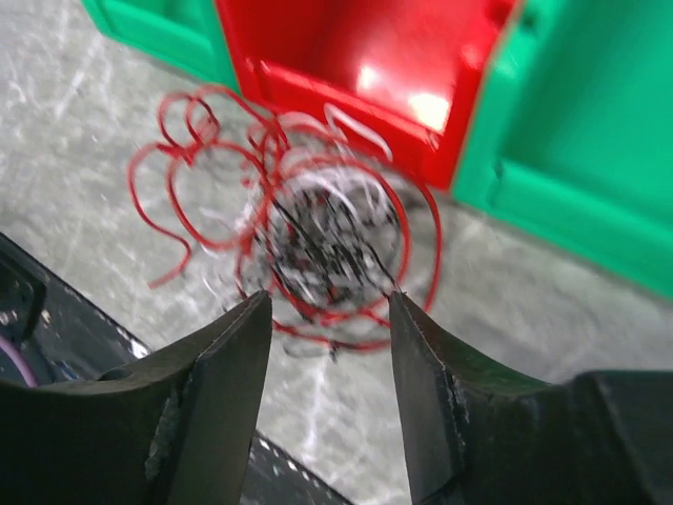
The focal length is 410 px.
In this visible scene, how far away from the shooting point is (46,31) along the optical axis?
323mm

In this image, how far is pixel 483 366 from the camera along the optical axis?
0.082m

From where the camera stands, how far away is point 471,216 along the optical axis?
0.207 meters

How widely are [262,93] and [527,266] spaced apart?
0.155 m

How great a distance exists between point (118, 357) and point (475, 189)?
287 mm

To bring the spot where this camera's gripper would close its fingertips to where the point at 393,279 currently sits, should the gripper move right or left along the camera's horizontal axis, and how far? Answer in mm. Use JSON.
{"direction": "right", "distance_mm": 32}

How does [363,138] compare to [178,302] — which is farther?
[178,302]

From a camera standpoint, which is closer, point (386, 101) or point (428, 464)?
point (428, 464)

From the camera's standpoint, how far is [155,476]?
65mm

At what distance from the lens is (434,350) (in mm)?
91

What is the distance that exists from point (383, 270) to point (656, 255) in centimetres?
11.9

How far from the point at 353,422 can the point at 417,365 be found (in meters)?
0.166

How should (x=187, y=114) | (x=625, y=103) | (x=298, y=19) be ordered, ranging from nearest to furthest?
(x=625, y=103) → (x=298, y=19) → (x=187, y=114)

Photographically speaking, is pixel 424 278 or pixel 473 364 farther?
pixel 424 278

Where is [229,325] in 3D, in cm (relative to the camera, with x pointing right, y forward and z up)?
(-3.0, 10.8, -2.0)

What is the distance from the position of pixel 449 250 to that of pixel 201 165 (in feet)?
0.554

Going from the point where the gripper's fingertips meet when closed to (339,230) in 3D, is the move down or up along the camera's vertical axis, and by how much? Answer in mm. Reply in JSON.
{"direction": "up", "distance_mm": 29}

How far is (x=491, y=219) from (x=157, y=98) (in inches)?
9.22

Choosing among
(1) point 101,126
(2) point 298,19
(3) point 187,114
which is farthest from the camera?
(1) point 101,126

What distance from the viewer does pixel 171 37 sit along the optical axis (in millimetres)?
218

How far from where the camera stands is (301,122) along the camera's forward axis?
211 mm

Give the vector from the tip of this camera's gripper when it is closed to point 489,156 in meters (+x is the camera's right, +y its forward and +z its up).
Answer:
(0.058, 0.001, 0.053)

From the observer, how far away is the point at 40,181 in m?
0.337

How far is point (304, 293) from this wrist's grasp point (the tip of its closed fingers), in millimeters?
95

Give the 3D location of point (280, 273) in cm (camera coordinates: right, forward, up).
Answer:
(-3.8, 24.4, -1.3)

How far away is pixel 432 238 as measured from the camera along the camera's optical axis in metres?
0.215

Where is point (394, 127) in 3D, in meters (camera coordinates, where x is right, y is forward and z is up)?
(0.021, 0.175, 0.052)
